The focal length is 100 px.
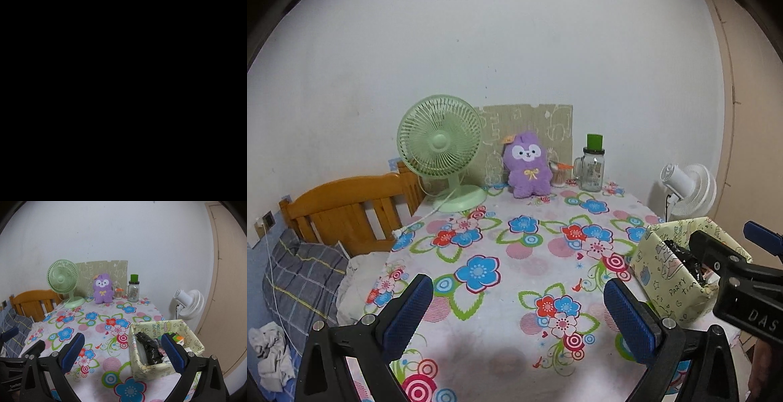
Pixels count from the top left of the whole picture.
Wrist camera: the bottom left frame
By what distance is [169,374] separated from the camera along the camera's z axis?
7.73 inches

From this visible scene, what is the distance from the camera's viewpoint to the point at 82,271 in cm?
64.8

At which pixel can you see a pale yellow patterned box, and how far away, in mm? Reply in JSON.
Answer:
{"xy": [151, 370], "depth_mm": 149}

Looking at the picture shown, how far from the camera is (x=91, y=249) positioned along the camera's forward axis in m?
0.58

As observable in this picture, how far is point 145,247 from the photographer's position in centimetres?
61.2

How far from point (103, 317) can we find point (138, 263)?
0.48 meters

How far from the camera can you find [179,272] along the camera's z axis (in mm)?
721

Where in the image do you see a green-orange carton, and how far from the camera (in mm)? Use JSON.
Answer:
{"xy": [177, 337], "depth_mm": 228}

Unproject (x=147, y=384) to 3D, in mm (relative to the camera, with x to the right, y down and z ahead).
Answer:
(65, 210, 189)

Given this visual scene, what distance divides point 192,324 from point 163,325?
3.549ft

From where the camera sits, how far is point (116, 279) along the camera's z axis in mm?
714

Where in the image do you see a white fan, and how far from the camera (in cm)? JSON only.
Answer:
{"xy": [189, 304], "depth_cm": 65.3}

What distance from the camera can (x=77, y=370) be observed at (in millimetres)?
219

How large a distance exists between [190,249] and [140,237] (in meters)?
0.52

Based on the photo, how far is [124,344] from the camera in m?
0.33

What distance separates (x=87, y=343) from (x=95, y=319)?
0.526ft

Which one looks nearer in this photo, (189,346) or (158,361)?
(158,361)

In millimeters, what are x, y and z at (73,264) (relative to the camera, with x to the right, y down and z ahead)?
(-278, -236, 446)

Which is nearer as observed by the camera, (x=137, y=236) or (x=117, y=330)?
(x=117, y=330)

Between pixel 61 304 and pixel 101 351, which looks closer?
pixel 101 351

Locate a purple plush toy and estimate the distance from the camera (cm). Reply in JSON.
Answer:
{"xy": [103, 289], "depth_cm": 61.3}
